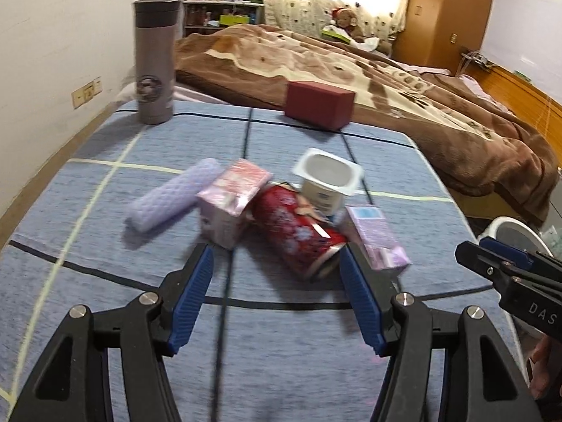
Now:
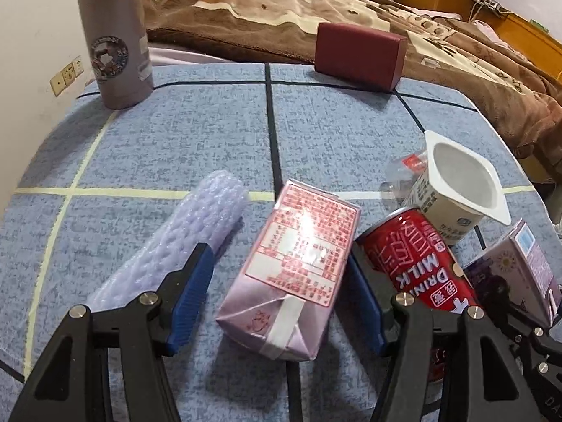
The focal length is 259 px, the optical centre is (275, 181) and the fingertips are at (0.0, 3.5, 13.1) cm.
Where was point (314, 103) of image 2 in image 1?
[276, 135]
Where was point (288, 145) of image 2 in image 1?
[253, 156]
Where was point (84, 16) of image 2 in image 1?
[138, 59]
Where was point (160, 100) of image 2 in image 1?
[177, 123]
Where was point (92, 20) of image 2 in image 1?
[142, 63]
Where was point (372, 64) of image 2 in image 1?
[321, 112]
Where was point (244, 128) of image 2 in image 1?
[228, 145]
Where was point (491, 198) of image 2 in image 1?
[348, 182]
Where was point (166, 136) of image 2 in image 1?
[180, 143]
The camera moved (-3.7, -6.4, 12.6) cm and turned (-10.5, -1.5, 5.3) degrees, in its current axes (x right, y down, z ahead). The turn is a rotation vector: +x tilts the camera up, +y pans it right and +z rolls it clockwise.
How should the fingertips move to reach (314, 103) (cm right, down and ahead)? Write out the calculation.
In image 1: (276, 135)
Lens distortion: small
With the camera's turn undone = (276, 135) rotated by (10.5, 1.5, -5.3) degrees = (276, 84)
Disparity in x = 276 - 314 = -38 px
Pixels from centre = 276 - 275 = 1 px
Depth = (focal length · move right - pixels from centre · move ahead) / disparity = (259 · (-3.7) - 1 · 12.6) / (-38) = (-958.3 - 12.6) / (-38) = -970.9 / (-38) = 25.6 cm
Right of the camera ≈ 3.9 cm
Down from the camera ≈ -8.0 cm
Offset = (right, down, depth) - fingertips = (3.9, -8.0, 25.6) - (0.0, 3.5, 13.1) = (3.9, -11.5, 12.5) cm
Between the fingers? no
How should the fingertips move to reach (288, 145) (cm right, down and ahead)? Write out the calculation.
In image 1: (253, 156)
Lens distortion: small
With the camera's turn undone = (253, 156) rotated by (10.5, 1.5, -5.3) degrees = (255, 109)
Disparity in y = 109 - 145 = -36 px
Pixels from centre = 109 - 181 = -72 px
Depth = (focal length · move down - pixels from centre · move ahead) / disparity = (259 · (-6.4) - (-72) · 12.6) / (-36) = (-1657.6 - (-907.2)) / (-36) = -750.4 / (-36) = 20.8 cm
Right of the camera = (x - centre x) · depth / focal length = (288 - 275) · 20.8 / 259 = 1.0 cm
Down from the camera = (y - centre y) · depth / focal length = (145 - 181) · 20.8 / 259 = -2.9 cm
Offset = (right, down, depth) - fingertips = (1.0, -2.9, 20.8) - (0.0, 3.5, 13.1) = (1.0, -6.4, 7.7) cm
Between the fingers? no
